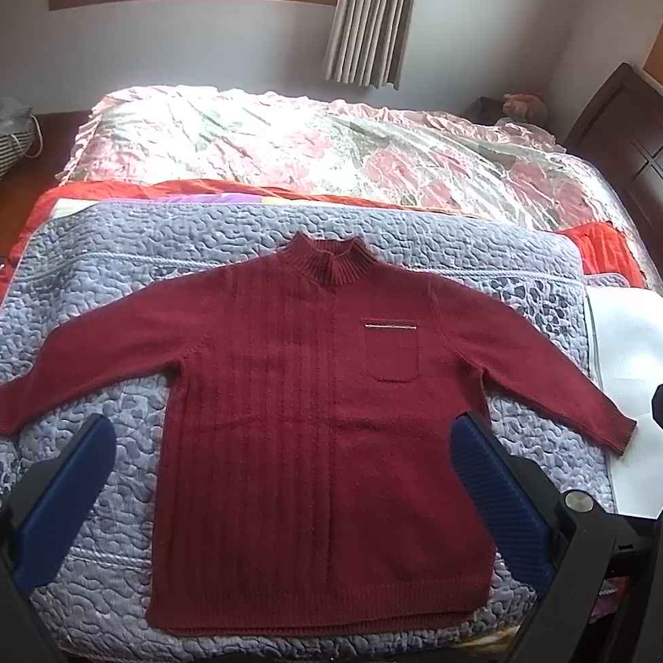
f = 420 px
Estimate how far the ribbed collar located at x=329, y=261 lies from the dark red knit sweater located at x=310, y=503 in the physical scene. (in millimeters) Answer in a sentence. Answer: The direct distance between the dark red knit sweater located at x=310, y=503 and the ribbed collar located at x=329, y=261 works out to 393 mm.
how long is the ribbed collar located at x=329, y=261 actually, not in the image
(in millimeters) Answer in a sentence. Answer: Measured end to end, the ribbed collar located at x=329, y=261 is approximately 170 mm.
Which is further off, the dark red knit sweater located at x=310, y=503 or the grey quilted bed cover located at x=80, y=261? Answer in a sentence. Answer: Between the dark red knit sweater located at x=310, y=503 and the grey quilted bed cover located at x=80, y=261, the more distant from the lens is the grey quilted bed cover.
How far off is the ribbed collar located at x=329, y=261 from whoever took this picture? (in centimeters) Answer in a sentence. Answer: Relative to the camera, the ribbed collar located at x=329, y=261 sits at a depth of 70.6 cm.
